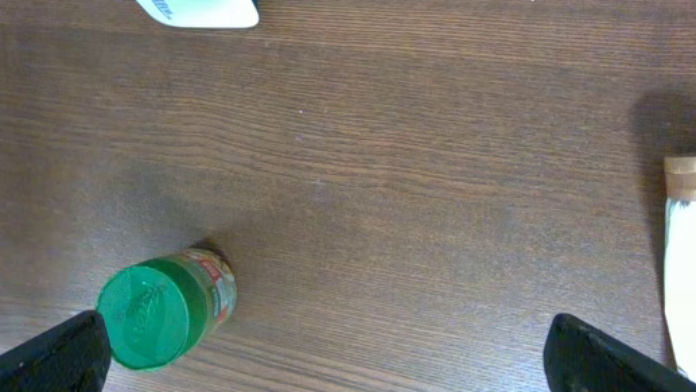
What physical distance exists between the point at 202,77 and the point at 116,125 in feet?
0.283

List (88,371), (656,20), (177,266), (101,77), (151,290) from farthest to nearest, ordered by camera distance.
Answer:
(101,77) → (656,20) → (177,266) → (151,290) → (88,371)

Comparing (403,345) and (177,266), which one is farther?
(403,345)

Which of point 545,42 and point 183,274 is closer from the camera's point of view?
point 183,274

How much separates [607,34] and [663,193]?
0.118 metres

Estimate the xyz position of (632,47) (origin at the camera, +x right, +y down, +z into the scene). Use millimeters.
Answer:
(201, -105, 315)

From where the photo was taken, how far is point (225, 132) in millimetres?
345

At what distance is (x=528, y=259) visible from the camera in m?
0.323

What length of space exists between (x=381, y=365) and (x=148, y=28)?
33.0 centimetres

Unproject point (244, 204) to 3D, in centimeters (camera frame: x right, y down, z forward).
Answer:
(-8.3, 0.6, 34.5)

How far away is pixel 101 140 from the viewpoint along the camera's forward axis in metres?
0.357

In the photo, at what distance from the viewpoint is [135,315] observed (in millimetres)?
258

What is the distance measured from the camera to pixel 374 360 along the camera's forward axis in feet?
1.100

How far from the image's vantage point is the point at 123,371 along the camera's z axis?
357mm

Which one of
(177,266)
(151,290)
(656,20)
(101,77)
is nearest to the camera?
(151,290)

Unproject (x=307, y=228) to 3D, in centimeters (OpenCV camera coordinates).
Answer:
(-3.2, 2.5, 34.0)

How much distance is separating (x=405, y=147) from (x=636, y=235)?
170mm

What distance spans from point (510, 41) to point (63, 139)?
37.3 centimetres

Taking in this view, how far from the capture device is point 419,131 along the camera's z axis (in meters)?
0.330

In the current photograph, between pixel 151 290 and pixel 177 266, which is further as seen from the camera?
pixel 177 266

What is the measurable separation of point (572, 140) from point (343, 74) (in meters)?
0.173

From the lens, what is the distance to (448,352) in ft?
1.082

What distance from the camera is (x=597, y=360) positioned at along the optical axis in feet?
0.265
